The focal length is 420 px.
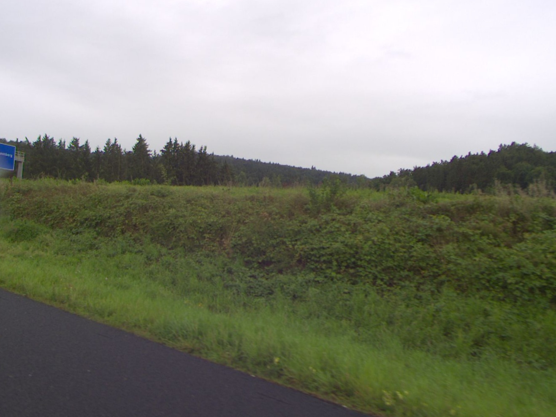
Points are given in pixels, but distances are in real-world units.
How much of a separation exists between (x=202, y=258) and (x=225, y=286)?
1366 millimetres

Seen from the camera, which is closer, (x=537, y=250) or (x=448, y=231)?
(x=537, y=250)

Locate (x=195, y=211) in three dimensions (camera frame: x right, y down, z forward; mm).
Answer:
(-2386, 81, 11786)

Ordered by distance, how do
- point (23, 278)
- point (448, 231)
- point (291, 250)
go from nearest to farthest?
point (23, 278), point (448, 231), point (291, 250)

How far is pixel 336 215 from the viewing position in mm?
10560

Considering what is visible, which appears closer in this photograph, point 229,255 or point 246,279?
point 246,279

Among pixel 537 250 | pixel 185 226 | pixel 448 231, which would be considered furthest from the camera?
pixel 185 226

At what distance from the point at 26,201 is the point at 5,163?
63.3 metres

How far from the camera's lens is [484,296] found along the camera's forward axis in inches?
305

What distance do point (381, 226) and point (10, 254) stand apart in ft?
30.2

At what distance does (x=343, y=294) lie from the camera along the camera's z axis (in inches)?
326

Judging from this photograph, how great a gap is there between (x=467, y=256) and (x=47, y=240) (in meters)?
11.3

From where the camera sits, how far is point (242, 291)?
347 inches

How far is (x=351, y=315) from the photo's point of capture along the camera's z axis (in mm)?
7689

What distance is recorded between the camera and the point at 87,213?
13014mm

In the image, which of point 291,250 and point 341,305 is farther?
point 291,250

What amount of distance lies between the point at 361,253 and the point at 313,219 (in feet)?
6.63

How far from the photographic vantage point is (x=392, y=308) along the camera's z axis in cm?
771

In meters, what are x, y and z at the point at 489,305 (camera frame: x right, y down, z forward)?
(3.56, 1.59, 7.37)

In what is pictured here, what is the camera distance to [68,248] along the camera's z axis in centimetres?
1159

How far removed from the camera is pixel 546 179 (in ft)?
32.2

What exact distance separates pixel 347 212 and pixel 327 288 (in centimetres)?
273

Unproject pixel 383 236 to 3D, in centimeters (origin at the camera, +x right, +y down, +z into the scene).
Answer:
(225, 59, 919)
